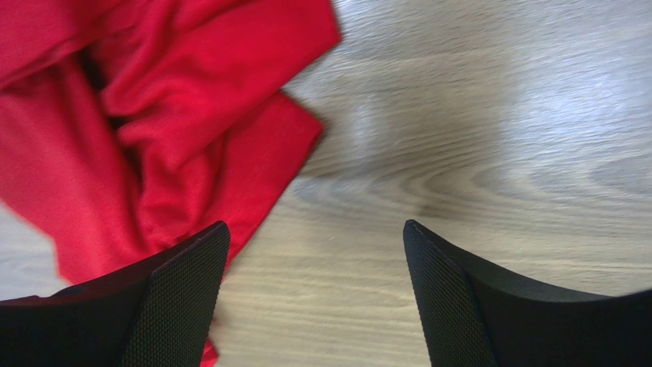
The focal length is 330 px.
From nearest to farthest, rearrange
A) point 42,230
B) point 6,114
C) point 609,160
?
point 609,160
point 6,114
point 42,230

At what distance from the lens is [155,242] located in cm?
19.2

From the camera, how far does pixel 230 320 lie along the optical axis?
0.857 ft

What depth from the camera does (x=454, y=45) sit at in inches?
4.70

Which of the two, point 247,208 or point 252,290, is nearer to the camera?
point 247,208

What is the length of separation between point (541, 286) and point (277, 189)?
125mm

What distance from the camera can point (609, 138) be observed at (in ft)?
0.39

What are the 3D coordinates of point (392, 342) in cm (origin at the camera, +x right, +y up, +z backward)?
(4.2, -10.1, -21.2)

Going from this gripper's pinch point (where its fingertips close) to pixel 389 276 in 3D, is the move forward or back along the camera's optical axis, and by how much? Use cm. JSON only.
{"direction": "forward", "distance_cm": 3.5}

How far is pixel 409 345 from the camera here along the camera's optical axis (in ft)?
0.68

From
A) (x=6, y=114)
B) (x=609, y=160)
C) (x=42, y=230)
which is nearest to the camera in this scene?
(x=609, y=160)

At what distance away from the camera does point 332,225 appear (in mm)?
179

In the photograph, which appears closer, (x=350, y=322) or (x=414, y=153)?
(x=414, y=153)

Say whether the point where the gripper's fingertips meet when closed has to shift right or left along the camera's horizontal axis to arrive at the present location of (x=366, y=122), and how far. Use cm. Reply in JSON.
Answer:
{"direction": "right", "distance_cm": 2.2}

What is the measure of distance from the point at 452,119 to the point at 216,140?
10.7 centimetres

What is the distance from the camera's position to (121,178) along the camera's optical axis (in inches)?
6.88

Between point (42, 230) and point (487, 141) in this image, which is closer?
point (487, 141)

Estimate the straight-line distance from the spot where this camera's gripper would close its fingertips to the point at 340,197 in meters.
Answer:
0.03

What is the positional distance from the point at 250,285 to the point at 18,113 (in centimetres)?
15.6

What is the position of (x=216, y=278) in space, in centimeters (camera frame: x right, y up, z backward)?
(-4.4, -3.7, -13.3)

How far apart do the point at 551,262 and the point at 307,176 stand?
0.393ft

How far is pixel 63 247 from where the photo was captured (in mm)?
219

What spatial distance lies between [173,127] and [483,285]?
5.17 inches

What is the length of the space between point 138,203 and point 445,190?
16.3cm

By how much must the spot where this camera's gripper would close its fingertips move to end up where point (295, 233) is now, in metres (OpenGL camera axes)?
(-0.013, -0.007, -0.042)

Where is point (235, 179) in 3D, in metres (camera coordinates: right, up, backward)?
(-0.048, 0.003, -0.175)

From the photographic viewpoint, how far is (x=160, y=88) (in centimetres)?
14.3
